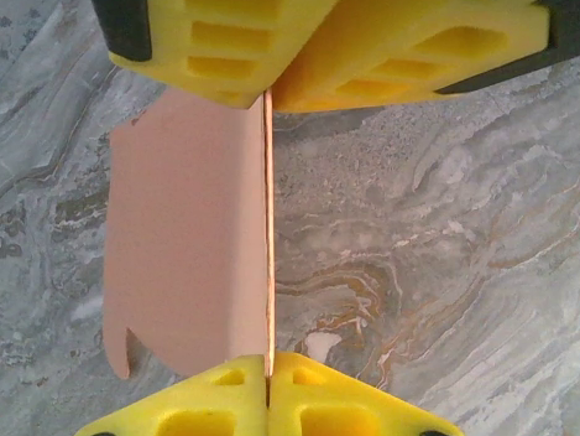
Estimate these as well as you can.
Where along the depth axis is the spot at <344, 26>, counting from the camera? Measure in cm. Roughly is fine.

Around 7 centimeters

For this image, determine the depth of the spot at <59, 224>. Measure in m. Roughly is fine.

Around 0.39 meters

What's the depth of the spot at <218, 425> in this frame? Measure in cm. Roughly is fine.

Around 7 centimeters

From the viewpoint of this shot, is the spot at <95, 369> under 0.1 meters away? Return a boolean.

False

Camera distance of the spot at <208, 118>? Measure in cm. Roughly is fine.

Around 35 centimeters

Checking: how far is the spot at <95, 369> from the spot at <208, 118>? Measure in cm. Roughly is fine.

Around 20 centimeters

